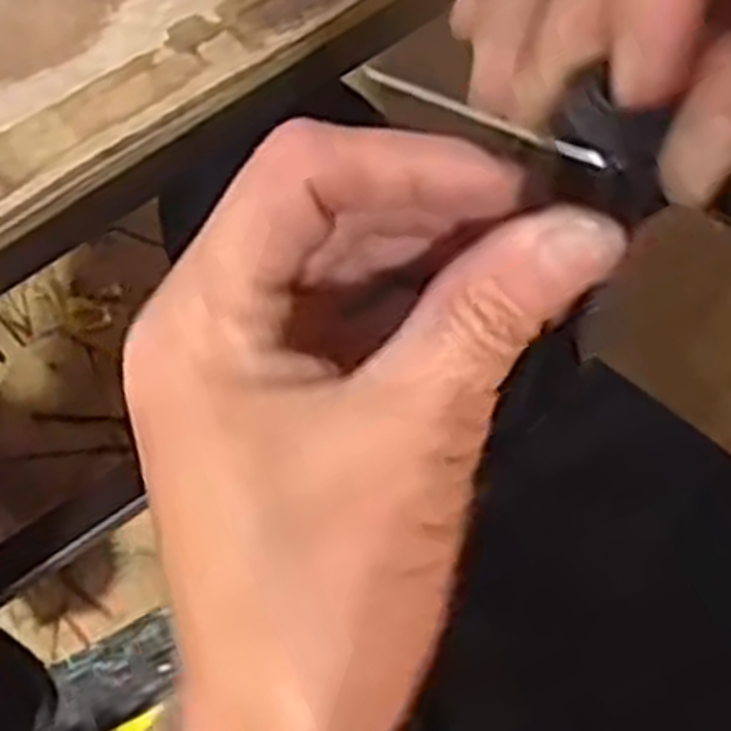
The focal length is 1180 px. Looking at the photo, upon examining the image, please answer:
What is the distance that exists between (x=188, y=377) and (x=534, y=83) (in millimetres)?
81

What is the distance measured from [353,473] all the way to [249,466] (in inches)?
0.75

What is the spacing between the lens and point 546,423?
0.432 meters

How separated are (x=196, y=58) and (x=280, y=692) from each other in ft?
0.783

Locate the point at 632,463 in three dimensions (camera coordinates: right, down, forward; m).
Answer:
(0.094, 0.033, 0.434)

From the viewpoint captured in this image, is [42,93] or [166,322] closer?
[166,322]

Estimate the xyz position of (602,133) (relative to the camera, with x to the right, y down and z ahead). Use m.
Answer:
(0.039, -0.039, 0.198)

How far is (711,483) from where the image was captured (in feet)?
1.456

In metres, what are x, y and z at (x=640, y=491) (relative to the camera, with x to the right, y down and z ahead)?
(0.096, 0.043, 0.431)

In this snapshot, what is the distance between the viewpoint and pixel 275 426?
8.60 inches

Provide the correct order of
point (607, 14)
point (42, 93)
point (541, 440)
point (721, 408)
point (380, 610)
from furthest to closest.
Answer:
point (721, 408), point (541, 440), point (42, 93), point (380, 610), point (607, 14)

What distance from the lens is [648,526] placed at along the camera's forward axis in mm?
428

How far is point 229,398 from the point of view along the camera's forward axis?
0.218 m

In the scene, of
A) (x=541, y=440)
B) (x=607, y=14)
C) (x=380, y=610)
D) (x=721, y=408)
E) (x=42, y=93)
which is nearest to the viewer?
(x=607, y=14)

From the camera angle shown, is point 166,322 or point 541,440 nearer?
point 166,322

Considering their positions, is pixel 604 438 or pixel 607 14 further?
pixel 604 438

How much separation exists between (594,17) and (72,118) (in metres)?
0.230

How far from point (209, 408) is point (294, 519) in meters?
0.025

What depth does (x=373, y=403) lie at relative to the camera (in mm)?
218

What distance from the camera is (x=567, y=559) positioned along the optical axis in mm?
433

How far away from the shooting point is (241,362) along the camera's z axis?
0.715 feet

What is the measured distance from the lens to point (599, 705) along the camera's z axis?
1.452ft
